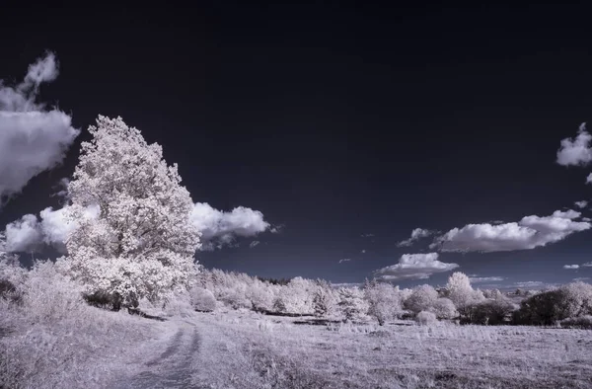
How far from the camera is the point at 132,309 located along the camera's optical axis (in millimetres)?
24922

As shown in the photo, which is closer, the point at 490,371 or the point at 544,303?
the point at 490,371

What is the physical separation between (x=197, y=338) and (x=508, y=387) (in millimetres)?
16628

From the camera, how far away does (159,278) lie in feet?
63.1

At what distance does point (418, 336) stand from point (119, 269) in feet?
61.9

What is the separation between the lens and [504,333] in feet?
88.6

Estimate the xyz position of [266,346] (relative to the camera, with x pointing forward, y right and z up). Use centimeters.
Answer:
(1722, -144, -750)

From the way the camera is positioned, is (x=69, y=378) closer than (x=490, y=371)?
Yes

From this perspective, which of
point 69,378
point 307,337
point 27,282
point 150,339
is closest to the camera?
point 69,378

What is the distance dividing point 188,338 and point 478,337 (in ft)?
60.4

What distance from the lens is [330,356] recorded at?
14.9 metres

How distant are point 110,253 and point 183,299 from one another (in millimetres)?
62882

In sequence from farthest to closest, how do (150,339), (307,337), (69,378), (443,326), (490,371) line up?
1. (443,326)
2. (307,337)
3. (150,339)
4. (490,371)
5. (69,378)

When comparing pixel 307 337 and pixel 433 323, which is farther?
pixel 433 323

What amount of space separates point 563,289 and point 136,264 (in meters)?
49.3

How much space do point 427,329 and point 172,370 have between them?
87.9 ft

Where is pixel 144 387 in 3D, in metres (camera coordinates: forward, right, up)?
(8.73, -3.80, -4.84)

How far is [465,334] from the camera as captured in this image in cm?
2498

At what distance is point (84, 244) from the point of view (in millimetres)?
19859

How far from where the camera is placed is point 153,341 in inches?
657

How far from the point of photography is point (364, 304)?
161 ft

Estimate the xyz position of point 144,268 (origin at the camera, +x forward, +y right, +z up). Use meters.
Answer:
(19.03, -8.29, -4.02)

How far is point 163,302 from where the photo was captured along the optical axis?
68.1 ft
